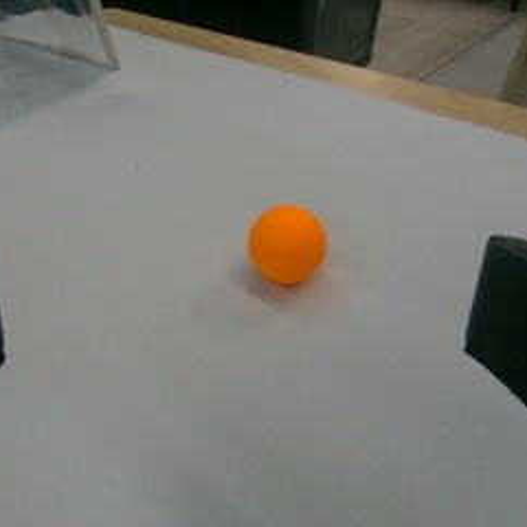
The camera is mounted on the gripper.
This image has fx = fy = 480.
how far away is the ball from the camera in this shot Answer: Roughly 23 cm.
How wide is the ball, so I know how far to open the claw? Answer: Roughly 4 cm.
